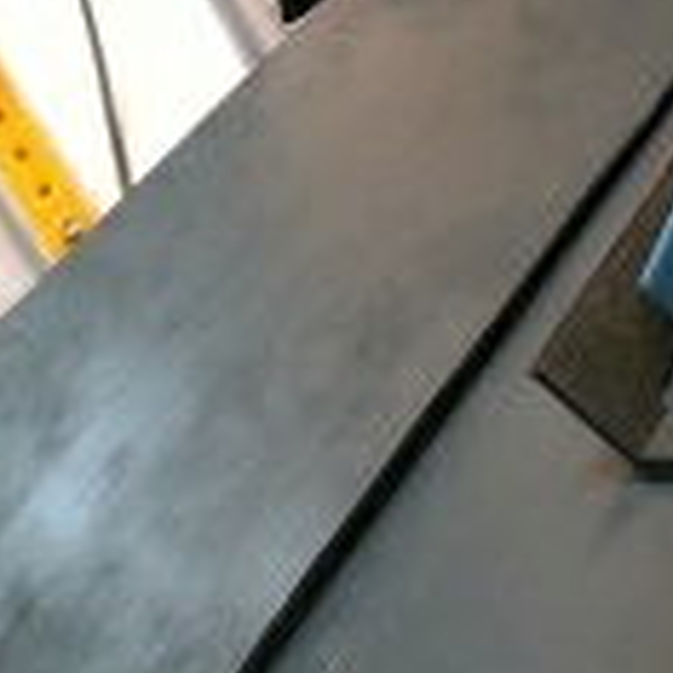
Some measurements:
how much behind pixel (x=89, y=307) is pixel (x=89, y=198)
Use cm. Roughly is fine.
13
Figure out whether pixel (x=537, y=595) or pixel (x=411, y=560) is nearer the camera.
pixel (x=537, y=595)
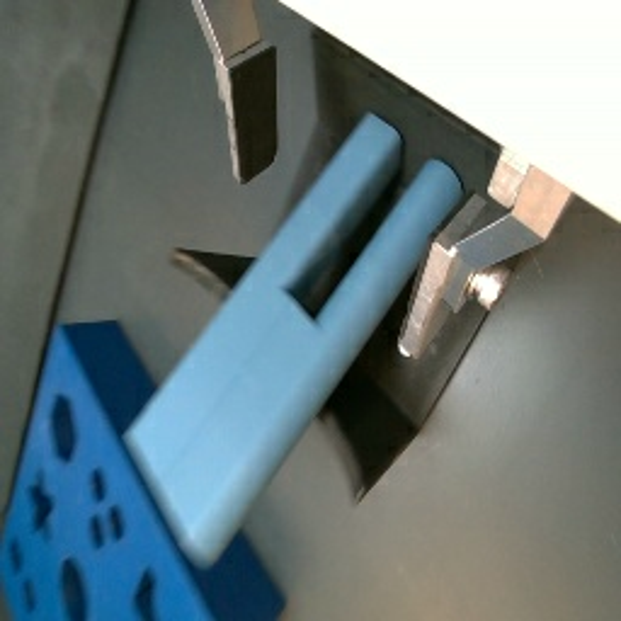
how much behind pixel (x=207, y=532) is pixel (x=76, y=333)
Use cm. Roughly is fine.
17
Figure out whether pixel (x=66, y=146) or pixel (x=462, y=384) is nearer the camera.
pixel (x=462, y=384)
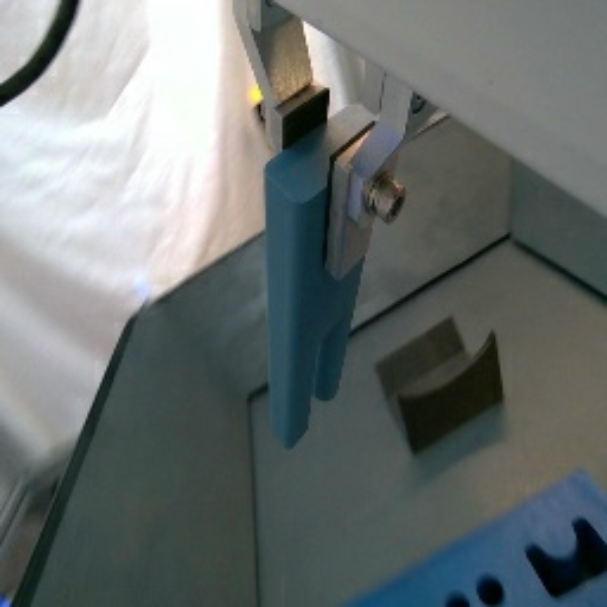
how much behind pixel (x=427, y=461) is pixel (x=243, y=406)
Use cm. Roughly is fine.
19
